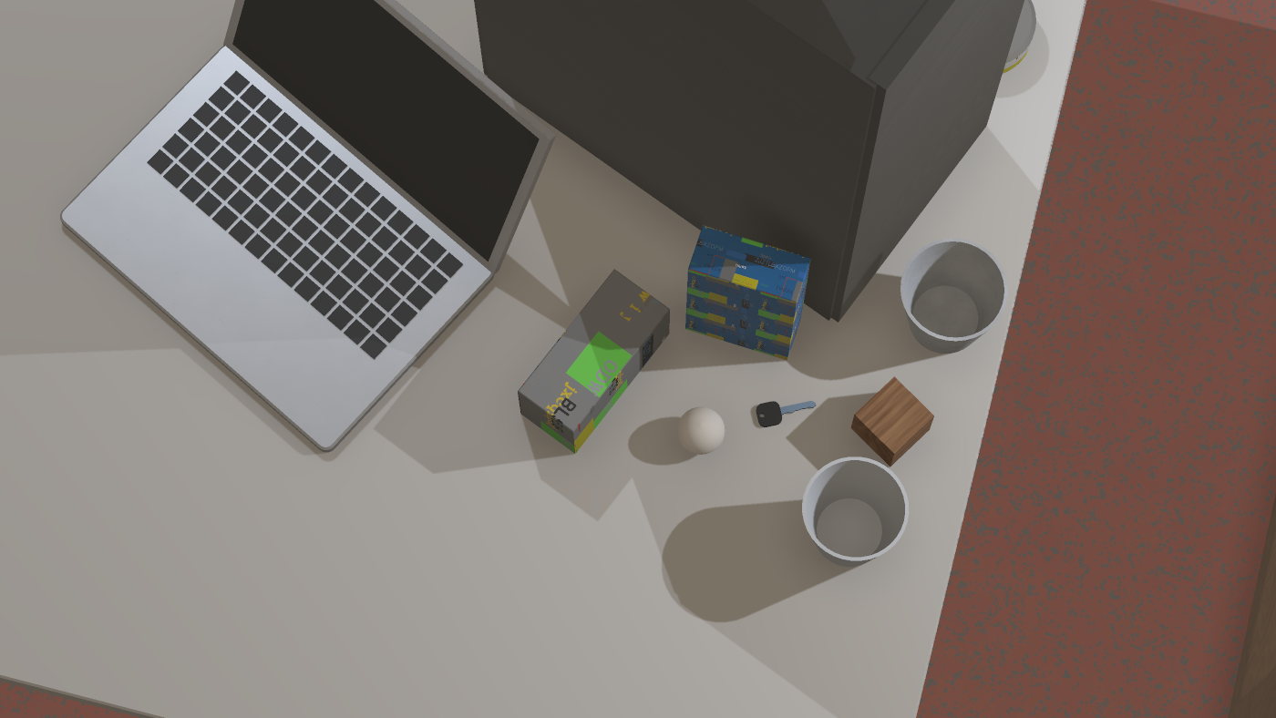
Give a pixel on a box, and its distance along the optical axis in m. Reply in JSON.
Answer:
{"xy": [746, 292], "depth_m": 2.595}

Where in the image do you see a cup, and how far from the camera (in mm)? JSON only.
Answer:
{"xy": [855, 510], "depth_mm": 2708}

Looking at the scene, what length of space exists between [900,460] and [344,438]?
18.28 inches

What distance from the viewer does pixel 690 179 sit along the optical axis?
2668 millimetres

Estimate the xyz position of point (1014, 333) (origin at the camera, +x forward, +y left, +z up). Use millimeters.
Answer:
(3393, -392, 27)

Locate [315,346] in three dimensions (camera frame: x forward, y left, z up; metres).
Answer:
(2.738, 0.270, 0.010)

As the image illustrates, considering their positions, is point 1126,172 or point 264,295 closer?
point 264,295

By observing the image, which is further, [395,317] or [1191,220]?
[1191,220]

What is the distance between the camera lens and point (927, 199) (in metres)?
2.760

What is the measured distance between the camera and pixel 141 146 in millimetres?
2786

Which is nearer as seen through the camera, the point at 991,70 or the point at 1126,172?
the point at 991,70

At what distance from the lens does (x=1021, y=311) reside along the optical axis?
3.400m

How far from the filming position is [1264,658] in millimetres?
3134

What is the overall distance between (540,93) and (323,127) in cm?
19.4

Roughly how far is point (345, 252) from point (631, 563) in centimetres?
35.9

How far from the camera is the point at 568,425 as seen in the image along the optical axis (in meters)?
2.654

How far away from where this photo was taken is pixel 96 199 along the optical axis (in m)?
2.773

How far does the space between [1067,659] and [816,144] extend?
3.510 feet

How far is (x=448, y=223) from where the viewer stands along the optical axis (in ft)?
9.030
